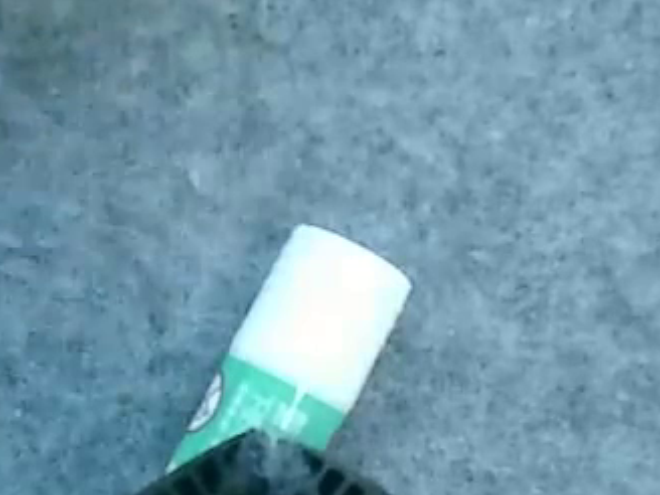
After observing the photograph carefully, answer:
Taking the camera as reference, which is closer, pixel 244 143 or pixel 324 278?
pixel 324 278

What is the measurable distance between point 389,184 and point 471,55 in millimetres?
26

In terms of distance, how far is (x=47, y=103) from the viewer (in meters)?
0.156

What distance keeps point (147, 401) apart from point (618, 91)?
3.59 inches

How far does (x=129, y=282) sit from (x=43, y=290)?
0.048 ft

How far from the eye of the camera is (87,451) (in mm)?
144

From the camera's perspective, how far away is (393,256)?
0.480ft

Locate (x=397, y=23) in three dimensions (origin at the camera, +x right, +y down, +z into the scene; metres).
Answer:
(0.011, -0.038, 0.155)

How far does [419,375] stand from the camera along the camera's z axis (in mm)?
142

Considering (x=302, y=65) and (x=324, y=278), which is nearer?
(x=324, y=278)

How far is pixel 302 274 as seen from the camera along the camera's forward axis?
0.131 metres

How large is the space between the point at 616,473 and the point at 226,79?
8.9 centimetres

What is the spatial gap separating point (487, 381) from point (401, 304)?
0.020m

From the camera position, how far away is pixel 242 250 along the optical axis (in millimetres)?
148

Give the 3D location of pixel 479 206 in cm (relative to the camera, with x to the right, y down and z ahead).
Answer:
(2.4, -0.7, 14.7)

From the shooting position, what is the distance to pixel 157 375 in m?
0.146

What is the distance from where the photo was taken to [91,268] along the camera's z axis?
0.150 m

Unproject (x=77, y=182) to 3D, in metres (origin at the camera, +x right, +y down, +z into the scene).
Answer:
(-0.042, -0.011, 0.153)

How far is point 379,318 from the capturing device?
0.130 metres

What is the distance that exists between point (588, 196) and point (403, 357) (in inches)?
1.55
